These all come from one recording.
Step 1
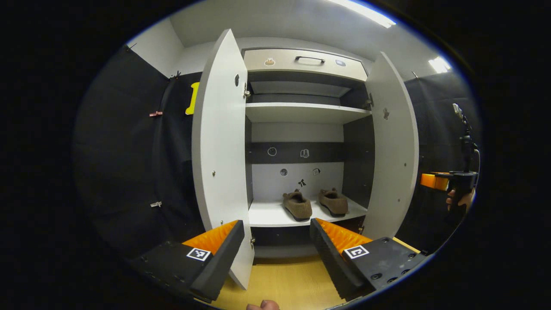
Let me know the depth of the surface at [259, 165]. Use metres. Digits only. 0.677
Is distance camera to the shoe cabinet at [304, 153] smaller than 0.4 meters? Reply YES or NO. NO
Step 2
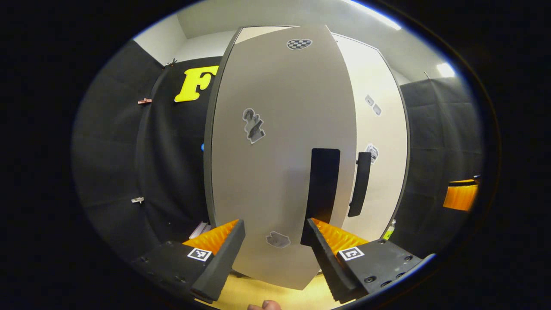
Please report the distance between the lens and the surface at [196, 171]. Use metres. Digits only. 0.683
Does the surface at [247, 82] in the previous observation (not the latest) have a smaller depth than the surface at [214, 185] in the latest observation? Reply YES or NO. NO
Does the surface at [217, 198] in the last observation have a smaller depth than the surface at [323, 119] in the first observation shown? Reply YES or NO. YES
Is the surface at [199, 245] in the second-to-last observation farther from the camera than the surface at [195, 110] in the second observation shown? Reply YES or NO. NO
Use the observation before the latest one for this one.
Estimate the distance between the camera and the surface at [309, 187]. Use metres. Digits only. 0.694
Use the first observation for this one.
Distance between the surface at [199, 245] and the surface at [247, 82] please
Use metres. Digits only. 0.617
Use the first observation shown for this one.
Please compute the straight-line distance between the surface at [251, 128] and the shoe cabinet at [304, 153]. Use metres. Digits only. 0.303
